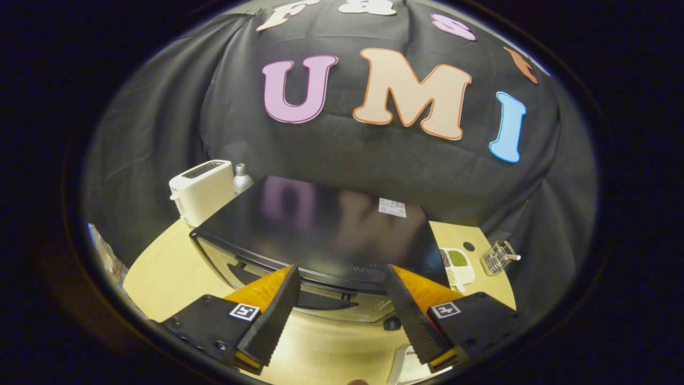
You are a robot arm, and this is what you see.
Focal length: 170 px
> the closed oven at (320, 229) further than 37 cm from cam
nope
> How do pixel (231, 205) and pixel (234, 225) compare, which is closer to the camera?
pixel (234, 225)
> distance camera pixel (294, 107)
about 50.5 cm
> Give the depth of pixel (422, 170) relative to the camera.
about 54.1 cm
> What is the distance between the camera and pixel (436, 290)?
about 9.1 cm
